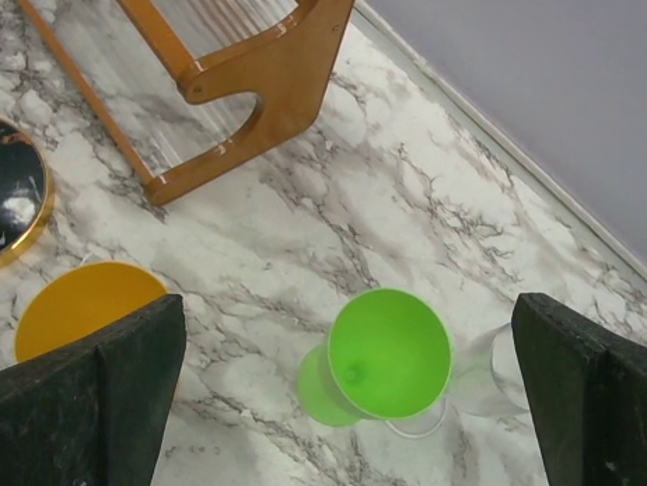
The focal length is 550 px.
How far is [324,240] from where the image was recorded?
54.8 cm

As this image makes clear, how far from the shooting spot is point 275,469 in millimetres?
467

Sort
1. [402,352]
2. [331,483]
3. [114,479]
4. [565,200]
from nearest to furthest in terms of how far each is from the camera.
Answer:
[114,479] < [402,352] < [331,483] < [565,200]

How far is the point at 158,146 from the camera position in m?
0.551

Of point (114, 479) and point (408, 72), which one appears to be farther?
point (408, 72)

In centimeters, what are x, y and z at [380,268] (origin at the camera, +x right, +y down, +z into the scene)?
(5.7, 2.5, 54.9)

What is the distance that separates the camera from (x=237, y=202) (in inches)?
21.50

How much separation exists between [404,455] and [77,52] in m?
0.503

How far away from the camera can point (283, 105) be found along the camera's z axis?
1.658 feet

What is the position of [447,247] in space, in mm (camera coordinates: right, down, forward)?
(131, 4, 572)

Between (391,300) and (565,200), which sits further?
(565,200)

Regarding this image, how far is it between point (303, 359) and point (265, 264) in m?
0.096

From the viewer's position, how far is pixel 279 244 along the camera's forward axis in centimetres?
53.8

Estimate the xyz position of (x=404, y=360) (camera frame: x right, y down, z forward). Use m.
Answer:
(0.059, 0.086, 0.400)

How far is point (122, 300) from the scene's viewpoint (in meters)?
0.359

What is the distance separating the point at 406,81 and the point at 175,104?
0.261m

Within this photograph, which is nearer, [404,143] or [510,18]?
[510,18]

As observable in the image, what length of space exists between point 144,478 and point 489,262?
499 mm

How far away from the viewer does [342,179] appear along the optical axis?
0.576m

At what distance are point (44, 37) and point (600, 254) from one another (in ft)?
2.062

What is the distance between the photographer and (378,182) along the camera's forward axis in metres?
0.584

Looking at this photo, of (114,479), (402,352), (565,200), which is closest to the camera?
(114,479)

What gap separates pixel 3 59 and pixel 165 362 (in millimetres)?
537
